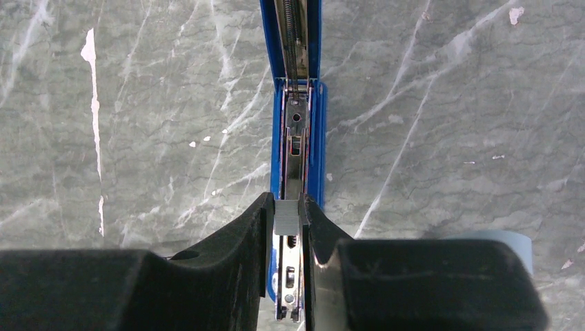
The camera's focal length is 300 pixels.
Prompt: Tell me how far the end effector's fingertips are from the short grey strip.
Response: 1.7 centimetres.

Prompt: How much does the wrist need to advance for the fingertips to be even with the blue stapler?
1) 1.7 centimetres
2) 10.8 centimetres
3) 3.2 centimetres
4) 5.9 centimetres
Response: 4

